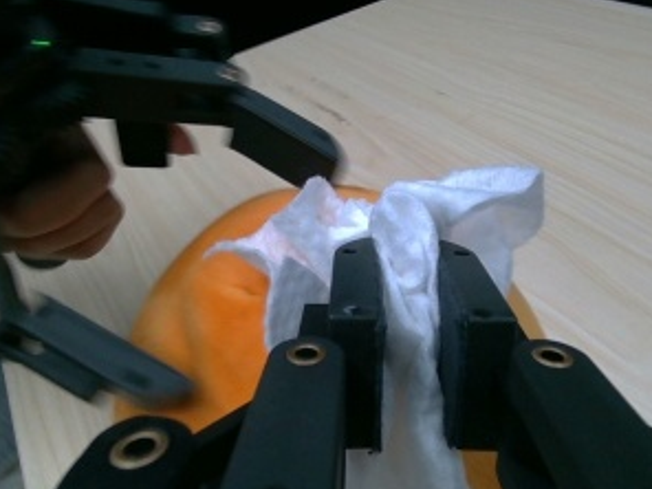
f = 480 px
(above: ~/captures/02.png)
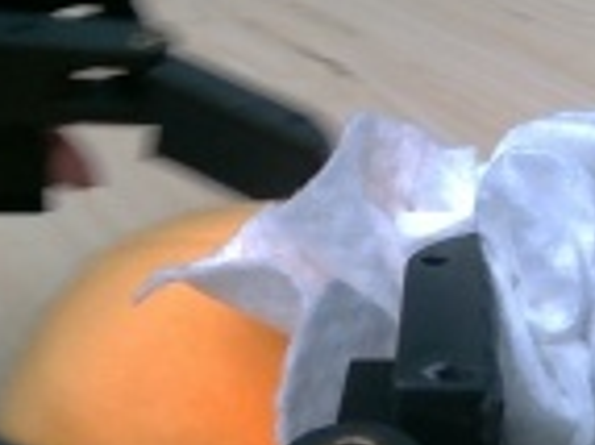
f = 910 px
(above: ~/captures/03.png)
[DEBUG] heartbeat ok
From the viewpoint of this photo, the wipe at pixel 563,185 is 9.3 cm away.
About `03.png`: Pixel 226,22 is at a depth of 47.0 cm.
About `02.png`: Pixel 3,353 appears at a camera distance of 10.9 cm.
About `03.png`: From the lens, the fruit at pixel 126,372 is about 12.9 cm away.
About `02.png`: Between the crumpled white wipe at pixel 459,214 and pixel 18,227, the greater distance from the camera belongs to pixel 18,227.
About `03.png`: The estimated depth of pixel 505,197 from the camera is 9.4 cm.
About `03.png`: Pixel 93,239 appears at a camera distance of 34.9 cm.
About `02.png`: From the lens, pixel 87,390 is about 11.1 cm away.
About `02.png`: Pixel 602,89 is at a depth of 35.4 cm.
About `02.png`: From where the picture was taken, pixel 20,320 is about 10.8 cm away.
